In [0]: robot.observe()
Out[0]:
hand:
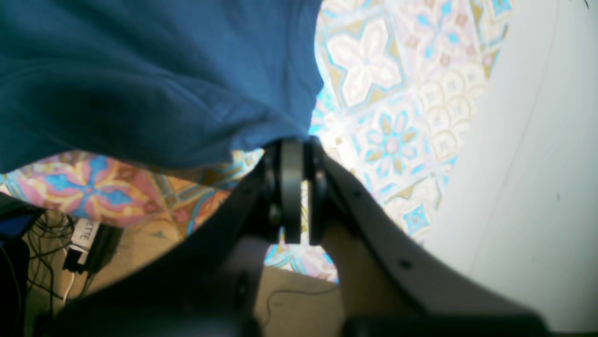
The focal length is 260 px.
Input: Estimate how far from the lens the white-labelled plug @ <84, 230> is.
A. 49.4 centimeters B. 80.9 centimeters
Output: B
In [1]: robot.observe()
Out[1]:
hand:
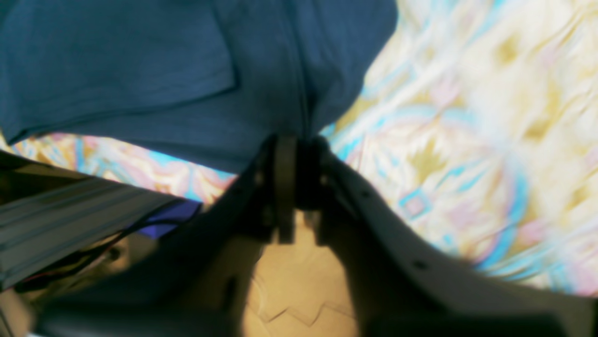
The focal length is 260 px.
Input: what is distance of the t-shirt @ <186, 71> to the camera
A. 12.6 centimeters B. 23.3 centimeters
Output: A
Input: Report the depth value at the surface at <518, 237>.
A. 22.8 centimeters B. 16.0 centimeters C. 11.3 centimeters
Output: C
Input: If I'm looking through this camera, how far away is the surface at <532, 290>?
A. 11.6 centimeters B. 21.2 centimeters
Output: A
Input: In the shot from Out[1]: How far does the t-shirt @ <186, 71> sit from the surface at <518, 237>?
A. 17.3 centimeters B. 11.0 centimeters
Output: A
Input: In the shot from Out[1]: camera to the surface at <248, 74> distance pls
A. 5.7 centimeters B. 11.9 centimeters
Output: B
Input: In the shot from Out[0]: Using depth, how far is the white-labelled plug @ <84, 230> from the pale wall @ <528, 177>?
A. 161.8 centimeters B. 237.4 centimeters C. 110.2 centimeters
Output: C
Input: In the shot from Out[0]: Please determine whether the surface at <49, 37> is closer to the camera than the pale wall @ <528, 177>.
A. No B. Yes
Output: B
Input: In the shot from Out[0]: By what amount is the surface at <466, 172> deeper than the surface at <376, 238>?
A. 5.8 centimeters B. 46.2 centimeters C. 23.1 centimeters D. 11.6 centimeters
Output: C
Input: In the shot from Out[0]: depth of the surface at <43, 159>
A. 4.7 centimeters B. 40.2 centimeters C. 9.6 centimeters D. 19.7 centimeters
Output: D
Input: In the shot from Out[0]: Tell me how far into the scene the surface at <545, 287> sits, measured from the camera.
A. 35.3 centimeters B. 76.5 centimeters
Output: A
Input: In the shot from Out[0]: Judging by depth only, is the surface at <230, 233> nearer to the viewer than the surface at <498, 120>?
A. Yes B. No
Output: A
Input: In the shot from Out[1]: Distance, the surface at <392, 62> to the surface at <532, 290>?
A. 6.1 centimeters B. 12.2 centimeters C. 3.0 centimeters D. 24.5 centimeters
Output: B
